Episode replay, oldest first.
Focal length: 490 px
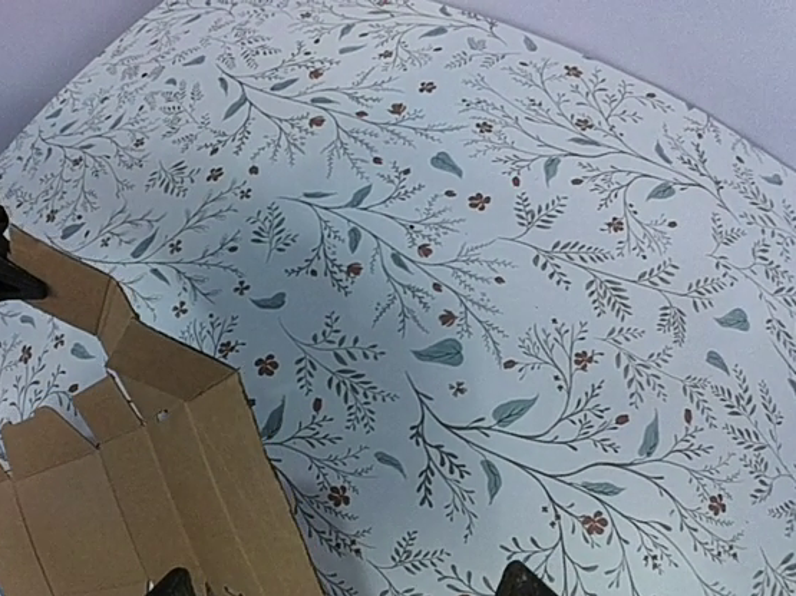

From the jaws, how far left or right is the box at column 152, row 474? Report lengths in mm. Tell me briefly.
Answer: Roughly 131mm left for the box at column 152, row 474.
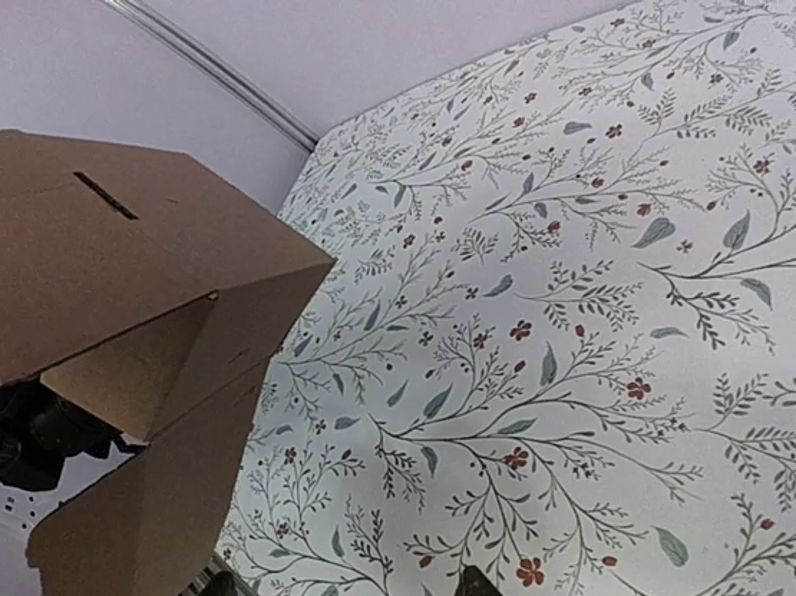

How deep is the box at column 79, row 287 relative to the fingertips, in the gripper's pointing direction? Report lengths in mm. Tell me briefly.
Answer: Something like 28mm.
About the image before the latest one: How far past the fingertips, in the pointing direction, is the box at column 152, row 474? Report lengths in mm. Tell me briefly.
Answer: Approx. 189mm.
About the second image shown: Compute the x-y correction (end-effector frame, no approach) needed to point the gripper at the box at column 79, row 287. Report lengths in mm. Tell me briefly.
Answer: Correction is 57mm left and 58mm up.
